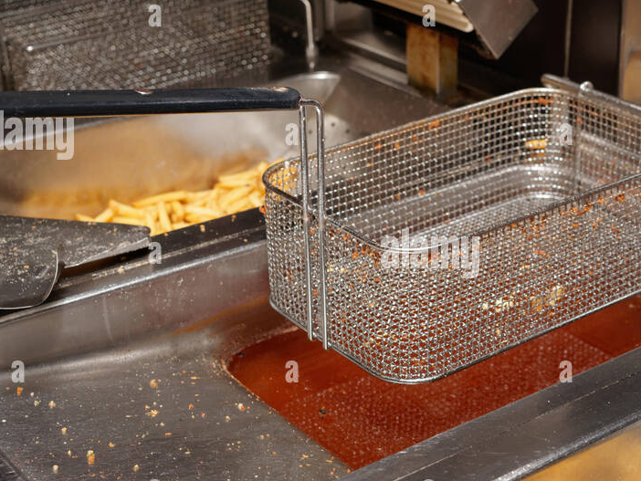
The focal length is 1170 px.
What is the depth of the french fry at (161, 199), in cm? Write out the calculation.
Edges: (130, 202), (188, 195)
Real size ≈ 9.0 cm
Size in pixels = √((188 − 130)² + (202 − 195)²) = 58 px
Distance from the camera = focal length × real size ÷ size in pixels = 1170 × 9.0 ÷ 58 = 181.6 cm
